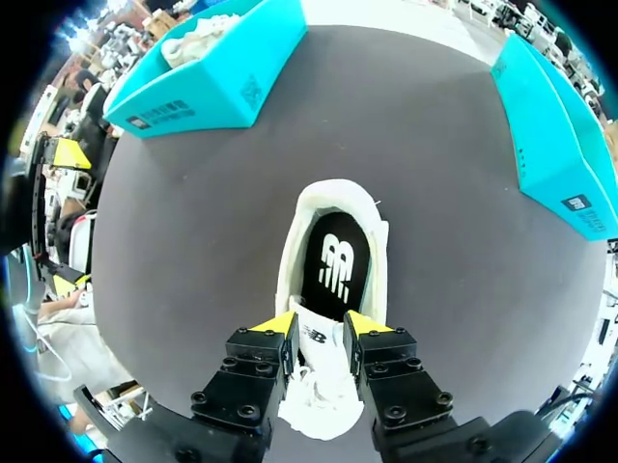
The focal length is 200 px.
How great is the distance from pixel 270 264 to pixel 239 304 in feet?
0.226

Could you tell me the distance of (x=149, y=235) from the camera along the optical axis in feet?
0.882

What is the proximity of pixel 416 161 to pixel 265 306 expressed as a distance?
254 millimetres

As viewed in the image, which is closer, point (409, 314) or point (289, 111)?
point (409, 314)

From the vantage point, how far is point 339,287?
0.178 m

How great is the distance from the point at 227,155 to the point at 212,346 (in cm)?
28.0

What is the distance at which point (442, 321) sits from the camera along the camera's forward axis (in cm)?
19.7

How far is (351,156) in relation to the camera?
0.228 m

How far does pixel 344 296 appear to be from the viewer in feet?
0.579

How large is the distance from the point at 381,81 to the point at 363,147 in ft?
0.434

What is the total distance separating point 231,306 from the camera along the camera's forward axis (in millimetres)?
235

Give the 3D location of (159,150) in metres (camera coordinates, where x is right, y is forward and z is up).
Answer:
(-0.328, 0.284, 0.175)

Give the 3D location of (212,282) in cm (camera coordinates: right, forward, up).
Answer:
(-14.7, 24.1, -6.0)

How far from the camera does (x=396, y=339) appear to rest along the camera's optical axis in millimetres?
82

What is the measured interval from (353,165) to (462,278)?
0.189 meters

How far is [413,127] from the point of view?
220 millimetres

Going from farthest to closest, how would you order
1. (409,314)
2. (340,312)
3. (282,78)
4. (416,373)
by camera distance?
(282,78)
(409,314)
(340,312)
(416,373)

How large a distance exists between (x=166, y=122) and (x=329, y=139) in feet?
0.957

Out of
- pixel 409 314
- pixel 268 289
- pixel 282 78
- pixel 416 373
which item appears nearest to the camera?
pixel 416 373

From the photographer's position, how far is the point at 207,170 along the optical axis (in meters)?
0.257

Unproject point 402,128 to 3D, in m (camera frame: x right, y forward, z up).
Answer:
(0.103, 0.222, 0.141)

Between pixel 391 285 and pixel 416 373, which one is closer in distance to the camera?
pixel 416 373

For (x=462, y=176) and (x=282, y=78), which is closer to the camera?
(x=462, y=176)
